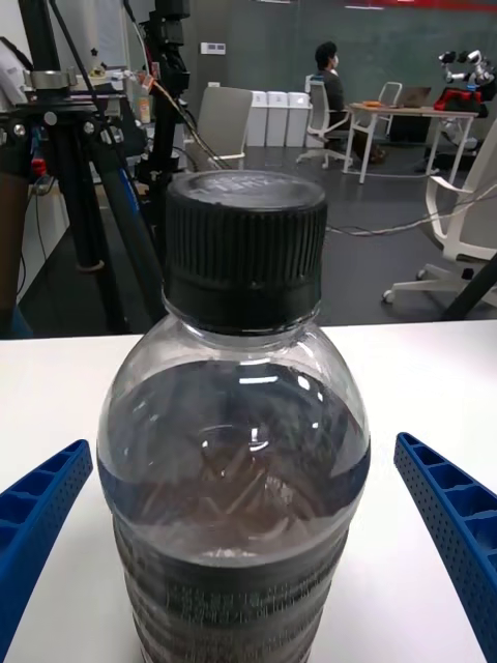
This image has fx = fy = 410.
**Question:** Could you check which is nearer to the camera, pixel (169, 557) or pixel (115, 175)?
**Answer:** Going with pixel (169, 557).

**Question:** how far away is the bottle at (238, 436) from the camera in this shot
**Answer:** Somewhere near 78 millimeters.

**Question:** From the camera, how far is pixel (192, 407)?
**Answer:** 80 millimeters.

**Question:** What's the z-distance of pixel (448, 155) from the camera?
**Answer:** That's 5156 millimeters.

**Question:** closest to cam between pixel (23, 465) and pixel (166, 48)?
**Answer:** The closer one is pixel (23, 465).

